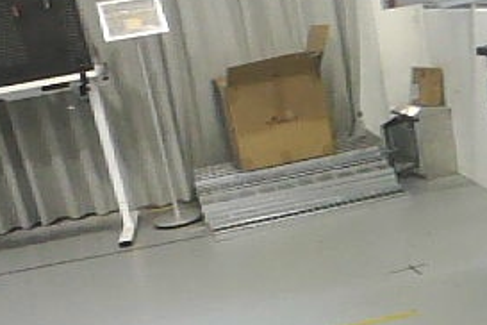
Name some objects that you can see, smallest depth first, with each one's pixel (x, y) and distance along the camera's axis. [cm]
1. stacked grey panel: [229, 197]; 430.9 cm
2. cardboard box: [277, 111]; 442.7 cm
3. cardboard box: [427, 88]; 454.7 cm

